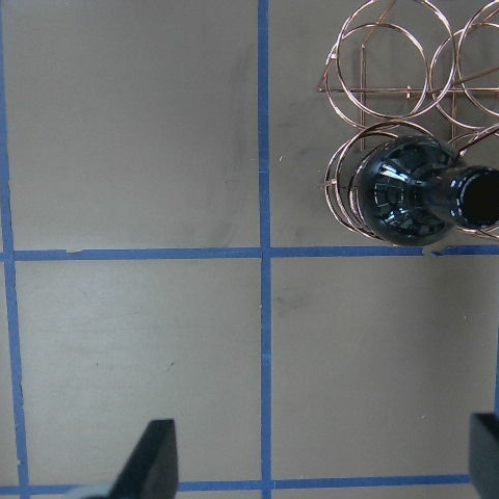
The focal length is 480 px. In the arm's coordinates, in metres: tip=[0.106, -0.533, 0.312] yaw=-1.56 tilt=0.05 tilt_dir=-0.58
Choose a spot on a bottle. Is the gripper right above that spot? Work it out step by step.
Bottle: pixel (414, 191)
Where the gripper would land: (289, 292)
Offset right in the image: about 0.068 m
Offset up in the image: about 0.084 m
Image right, in the arm's axes = (cos(yaw), sin(yaw)) = (cos(-1.56), sin(-1.56)) = (0.011, -1.000)
Image up, in the arm's axes = (-sin(yaw), cos(yaw)) = (1.000, 0.011)
Move = offset right * image right + offset up * image up = 0.068 * (0.011, -1.000) + 0.084 * (1.000, 0.011) = (0.085, -0.067) m
Target = tip + move = (0.106, -0.533) + (0.085, -0.067) = (0.191, -0.600) m
Length of the move = sqrt(0.085^2 + (-0.067)^2) = 0.108 m
Lined up (within 0.02 m)? 0.108 >= 0.02, so no
